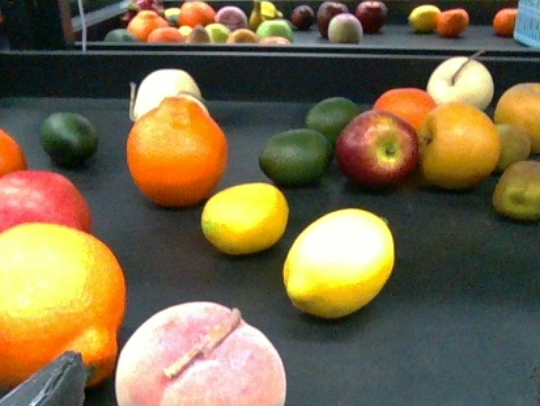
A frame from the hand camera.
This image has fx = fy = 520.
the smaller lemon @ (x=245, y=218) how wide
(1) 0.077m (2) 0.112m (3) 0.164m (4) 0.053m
1
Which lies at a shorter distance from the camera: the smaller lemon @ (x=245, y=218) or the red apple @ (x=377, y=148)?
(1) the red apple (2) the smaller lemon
2
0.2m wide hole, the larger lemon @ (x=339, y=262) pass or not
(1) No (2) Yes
2
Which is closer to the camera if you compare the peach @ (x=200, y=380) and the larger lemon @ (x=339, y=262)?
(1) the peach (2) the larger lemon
1
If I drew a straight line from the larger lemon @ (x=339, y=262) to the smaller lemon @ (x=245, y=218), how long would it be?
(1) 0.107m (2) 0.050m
1
